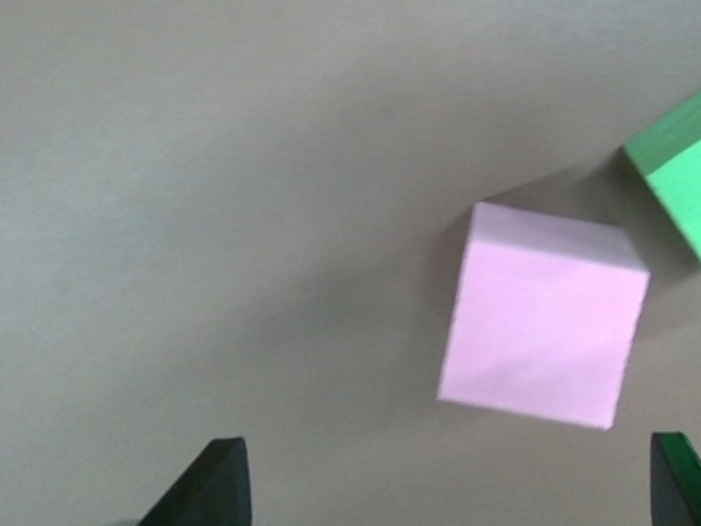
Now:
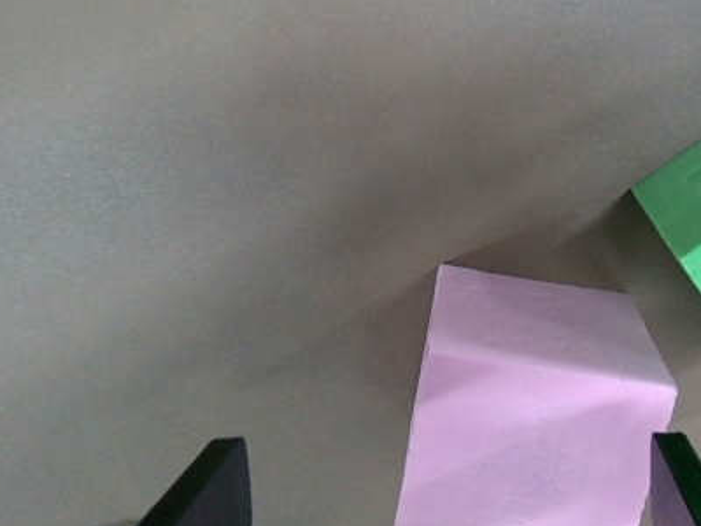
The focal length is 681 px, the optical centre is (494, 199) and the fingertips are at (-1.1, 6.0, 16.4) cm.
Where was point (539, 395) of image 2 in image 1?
[550, 276]
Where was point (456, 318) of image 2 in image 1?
[489, 228]
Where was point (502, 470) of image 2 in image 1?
[521, 333]
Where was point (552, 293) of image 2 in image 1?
[562, 222]
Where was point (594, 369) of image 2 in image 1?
[589, 259]
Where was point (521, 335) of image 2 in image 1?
[537, 240]
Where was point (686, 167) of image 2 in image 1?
[662, 124]
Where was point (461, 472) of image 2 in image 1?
[492, 335]
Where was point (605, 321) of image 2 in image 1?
[600, 238]
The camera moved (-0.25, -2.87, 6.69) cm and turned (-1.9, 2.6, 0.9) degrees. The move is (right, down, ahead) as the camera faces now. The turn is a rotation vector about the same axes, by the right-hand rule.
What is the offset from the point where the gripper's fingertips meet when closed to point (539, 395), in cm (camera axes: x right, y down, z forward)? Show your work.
In image 1: (550, 276)
Lens distortion: small
Without the rotation = (550, 276) rotated by (1.9, -2.6, -0.9) degrees = (520, 252)
Disparity in y = 252 - 395 = -143 px
Pixels from centre = 252 - 199 = 53 px
Depth = (focal length * move down - pixels from centre * move ahead) / disparity = (681 * (-2.87) - 53 * 6.69) / (-143) = (-1954.47 - 354.57) / (-143) = -2309.04 / (-143) = 16.1 cm
Right of the camera = (x - centre x) * depth / focal length = (539 - 494) * 16.1 / 681 = 1.1 cm
Down from the camera = (y - centre y) * depth / focal length = (395 - 199) * 16.1 / 681 = 4.6 cm
From the fingertips = (right, down, depth) - fingertips = (1.1, 4.6, 16.1) - (-1.1, 6.0, 16.4) = (2.2, -1.4, -0.3) cm
If I closed now, would that point be between the fingertips? maybe
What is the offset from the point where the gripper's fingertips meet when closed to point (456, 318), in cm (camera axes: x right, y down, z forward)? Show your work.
In image 1: (489, 228)
Lens distortion: small
Without the rotation = (489, 228) rotated by (1.9, -2.6, -0.9) degrees = (458, 206)
Disparity in y = 206 - 318 = -112 px
Pixels from centre = 206 - 199 = 7 px
Depth = (focal length * move down - pixels from centre * move ahead) / disparity = (681 * (-2.87) - 7 * 6.69) / (-112) = (-1954.47 - 46.83) / (-112) = -2001.3 / (-112) = 17.9 cm
Right of the camera = (x - centre x) * depth / focal length = (456 - 494) * 17.9 / 681 = -1.0 cm
Down from the camera = (y - centre y) * depth / focal length = (318 - 199) * 17.9 / 681 = 3.1 cm
From the fingertips = (right, down, depth) - fingertips = (-1.0, 3.1, 17.9) - (-1.1, 6.0, 16.4) = (0.1, -2.9, 1.5) cm
If I closed now, would that point be between the fingertips? no
